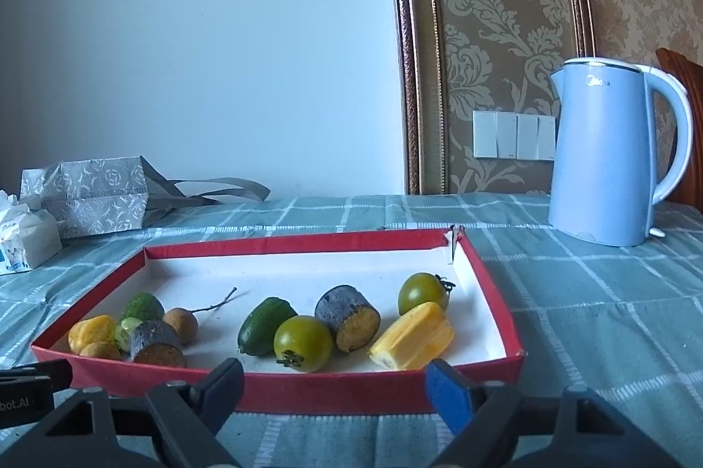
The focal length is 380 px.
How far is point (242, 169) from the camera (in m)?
0.79
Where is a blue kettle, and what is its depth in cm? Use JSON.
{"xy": [607, 191], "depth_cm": 37.2}
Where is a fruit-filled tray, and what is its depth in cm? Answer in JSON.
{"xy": [381, 275], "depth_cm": 33.7}
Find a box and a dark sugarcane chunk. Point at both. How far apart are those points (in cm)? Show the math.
Box: at (10, 247), depth ≈ 41.9 cm
Dark sugarcane chunk: at (344, 309), depth ≈ 23.4 cm
Difference in the image plane ≈ 49.2 cm
Depth difference = 41.9 - 23.4 = 18.5 cm
Total distance = √(difference in the image plane² + depth difference²) = √(49.2² + 18.5²) = 52.6 cm
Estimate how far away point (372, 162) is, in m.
0.74
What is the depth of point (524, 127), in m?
0.63
